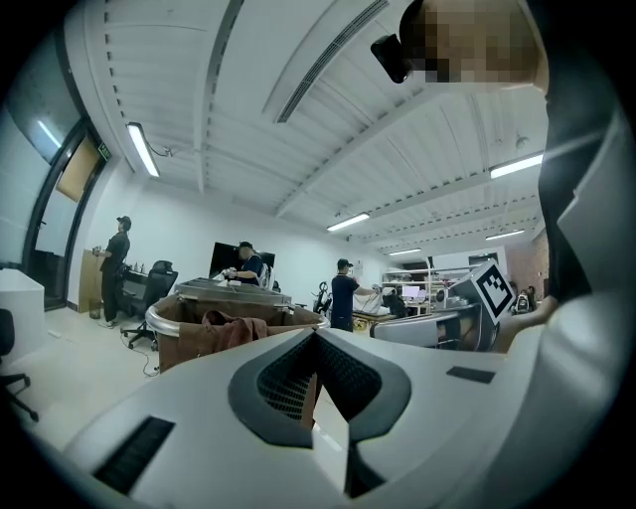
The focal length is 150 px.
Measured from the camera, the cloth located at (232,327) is 0.2 metres away.
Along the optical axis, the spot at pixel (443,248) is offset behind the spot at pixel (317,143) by 3.3 metres.
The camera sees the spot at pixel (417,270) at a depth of 5.9 metres.
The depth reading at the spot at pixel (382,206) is 3.4 metres.
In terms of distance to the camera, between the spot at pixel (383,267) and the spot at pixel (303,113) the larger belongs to the spot at pixel (383,267).
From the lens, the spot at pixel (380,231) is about 5.1 metres away.
